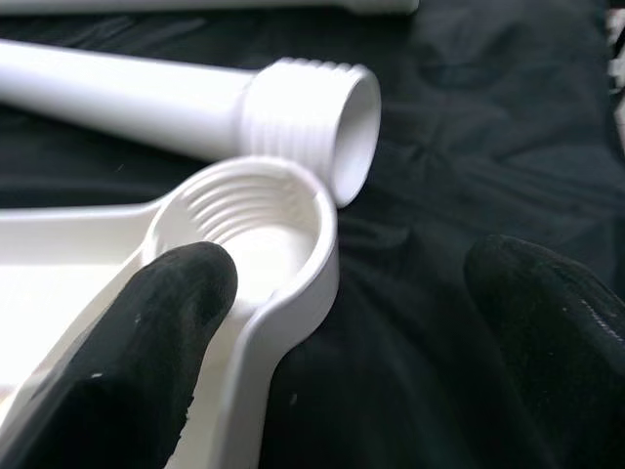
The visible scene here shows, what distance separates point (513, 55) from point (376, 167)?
0.322 ft

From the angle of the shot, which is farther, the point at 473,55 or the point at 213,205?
the point at 473,55

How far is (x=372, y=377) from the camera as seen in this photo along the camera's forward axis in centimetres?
10.9

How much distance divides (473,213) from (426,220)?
0.02 metres

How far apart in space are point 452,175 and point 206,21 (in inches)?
7.25

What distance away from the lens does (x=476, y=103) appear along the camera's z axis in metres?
0.17

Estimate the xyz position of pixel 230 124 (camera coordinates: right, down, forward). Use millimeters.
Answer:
(-30, -37, 137)

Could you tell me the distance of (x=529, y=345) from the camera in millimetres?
75

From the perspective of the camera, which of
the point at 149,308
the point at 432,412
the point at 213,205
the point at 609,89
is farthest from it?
the point at 609,89

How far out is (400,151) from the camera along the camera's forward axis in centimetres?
16.0

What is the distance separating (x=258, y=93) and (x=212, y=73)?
0.03 m

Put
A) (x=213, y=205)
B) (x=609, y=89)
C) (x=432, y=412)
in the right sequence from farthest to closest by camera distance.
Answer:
(x=609, y=89)
(x=213, y=205)
(x=432, y=412)

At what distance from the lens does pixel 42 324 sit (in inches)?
5.34

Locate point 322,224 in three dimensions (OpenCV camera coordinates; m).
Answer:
(0.001, -0.002, 0.108)

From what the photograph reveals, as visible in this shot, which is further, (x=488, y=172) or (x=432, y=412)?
(x=488, y=172)

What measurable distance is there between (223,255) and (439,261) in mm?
71

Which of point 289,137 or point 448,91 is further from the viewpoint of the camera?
point 448,91

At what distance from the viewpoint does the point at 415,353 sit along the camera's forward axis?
11.2 centimetres

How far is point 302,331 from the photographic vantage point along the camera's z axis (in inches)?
4.41

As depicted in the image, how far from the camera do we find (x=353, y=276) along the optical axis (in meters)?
0.13

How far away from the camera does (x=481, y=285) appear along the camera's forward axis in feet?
0.31

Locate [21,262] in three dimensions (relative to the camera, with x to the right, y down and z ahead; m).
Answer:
(-0.114, 0.011, 0.152)

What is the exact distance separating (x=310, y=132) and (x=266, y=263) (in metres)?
0.04
